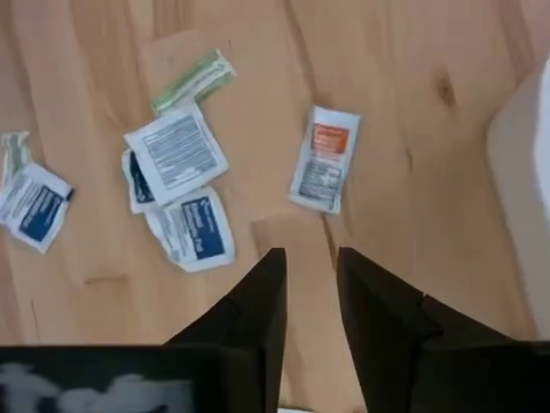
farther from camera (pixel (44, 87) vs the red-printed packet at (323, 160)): pixel (44, 87)
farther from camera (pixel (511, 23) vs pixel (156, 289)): pixel (156, 289)
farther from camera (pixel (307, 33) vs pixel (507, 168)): pixel (307, 33)
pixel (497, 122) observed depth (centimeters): 19.7
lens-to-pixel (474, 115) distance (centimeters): 20.5
